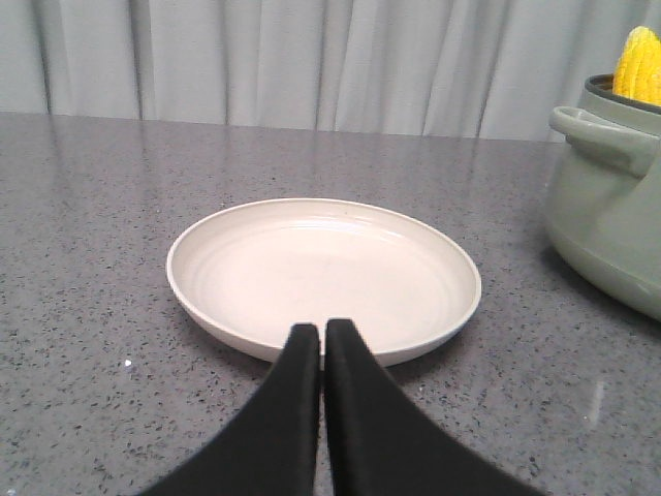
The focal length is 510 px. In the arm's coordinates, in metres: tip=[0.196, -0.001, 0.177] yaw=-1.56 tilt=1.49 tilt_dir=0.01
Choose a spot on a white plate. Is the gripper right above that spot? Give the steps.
White plate: pixel (319, 275)
Going straight down, the gripper lands: below the image
Error right in the image ≈ 0.011 m
Error up in the image ≈ 0.204 m
Image right, in the arm's axes = (cos(yaw), sin(yaw)) = (cos(-1.56), sin(-1.56)) = (0.011, -1.000)
Image up, in the arm's axes = (-sin(yaw), cos(yaw)) = (1.000, 0.011)
Move = error right × image right + error up × image up = 0.011 × (0.011, -1.000) + 0.204 × (1.000, 0.011) = (0.204, -0.009) m
Target = tip + move = (0.196, -0.001) + (0.204, -0.009) = (0.400, -0.010) m
Length of the move = √(0.204² + (-0.009)²) = 0.204 m
Lined up (within 0.02 m)? 0.204 ≥ 0.02, so no
